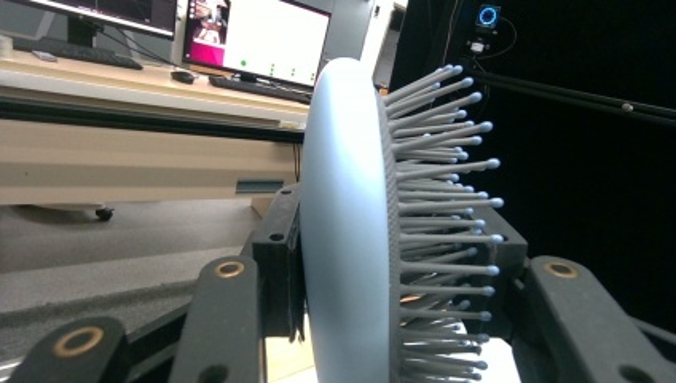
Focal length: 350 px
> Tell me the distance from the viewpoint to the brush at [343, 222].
roughly 68 mm
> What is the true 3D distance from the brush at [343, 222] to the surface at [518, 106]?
roughly 1331 mm
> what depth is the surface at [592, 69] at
roughly 1018 mm
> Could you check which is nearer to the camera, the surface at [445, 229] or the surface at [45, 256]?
the surface at [445, 229]
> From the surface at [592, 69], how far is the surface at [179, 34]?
roughly 1475 mm
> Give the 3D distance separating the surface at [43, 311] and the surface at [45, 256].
roughly 315 mm
